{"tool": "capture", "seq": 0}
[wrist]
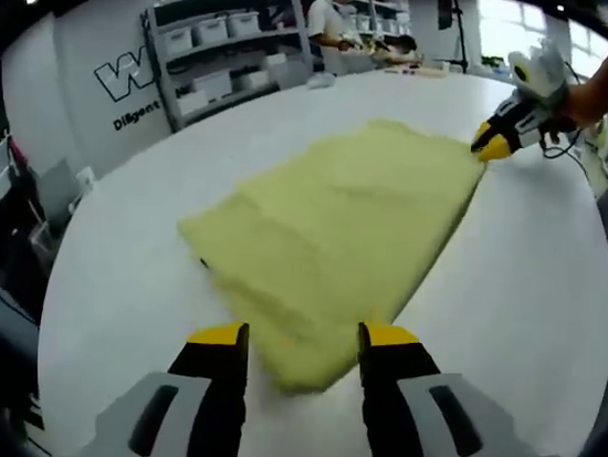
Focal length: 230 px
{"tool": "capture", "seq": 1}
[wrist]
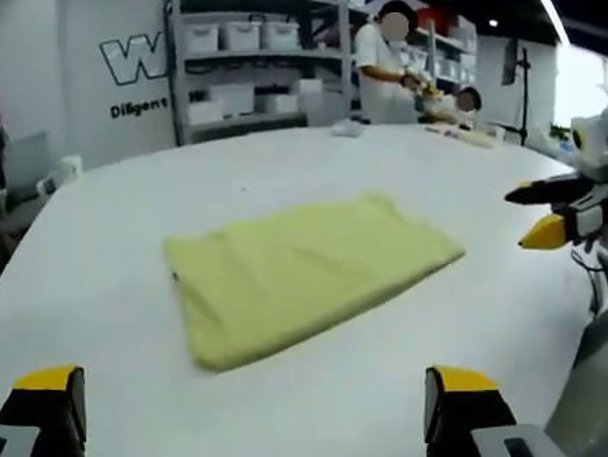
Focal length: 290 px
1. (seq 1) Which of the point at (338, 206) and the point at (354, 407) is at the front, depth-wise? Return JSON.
{"value": "point at (354, 407)"}
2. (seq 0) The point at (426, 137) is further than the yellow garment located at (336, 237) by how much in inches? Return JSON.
{"value_in": 4.6}
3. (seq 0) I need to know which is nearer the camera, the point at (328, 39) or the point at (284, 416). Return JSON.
{"value": "point at (284, 416)"}
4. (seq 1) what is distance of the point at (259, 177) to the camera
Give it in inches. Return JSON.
{"value_in": 24.7}
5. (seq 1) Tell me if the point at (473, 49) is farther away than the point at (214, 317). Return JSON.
{"value": true}
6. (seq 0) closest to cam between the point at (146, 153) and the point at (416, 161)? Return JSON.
{"value": "point at (416, 161)"}
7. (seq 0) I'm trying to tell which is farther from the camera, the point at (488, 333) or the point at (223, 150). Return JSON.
{"value": "point at (223, 150)"}
